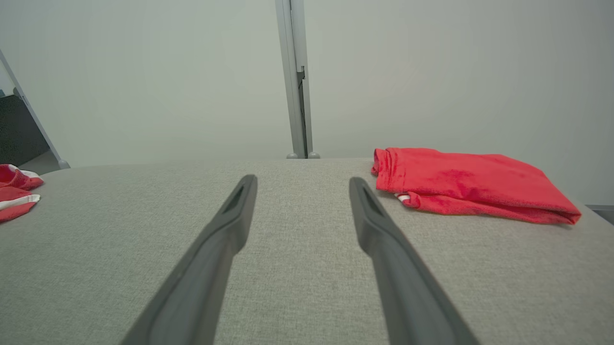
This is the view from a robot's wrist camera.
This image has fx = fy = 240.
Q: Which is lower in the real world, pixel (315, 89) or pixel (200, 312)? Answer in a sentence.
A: Of pixel (315, 89) and pixel (200, 312), pixel (315, 89) is lower.
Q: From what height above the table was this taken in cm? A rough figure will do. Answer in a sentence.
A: The camera is 20 cm above the table.
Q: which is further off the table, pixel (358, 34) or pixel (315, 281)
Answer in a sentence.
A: Of pixel (358, 34) and pixel (315, 281), pixel (358, 34) is higher.
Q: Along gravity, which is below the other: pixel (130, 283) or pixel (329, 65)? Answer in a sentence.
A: Of pixel (130, 283) and pixel (329, 65), pixel (130, 283) is lower.
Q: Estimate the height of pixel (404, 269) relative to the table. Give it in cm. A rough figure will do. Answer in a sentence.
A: Pixel (404, 269) is 14 cm above the table.
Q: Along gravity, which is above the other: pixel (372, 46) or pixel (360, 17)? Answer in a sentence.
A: Of pixel (372, 46) and pixel (360, 17), pixel (360, 17) is higher.
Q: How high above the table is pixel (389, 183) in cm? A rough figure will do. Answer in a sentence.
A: Pixel (389, 183) is 2 cm above the table.
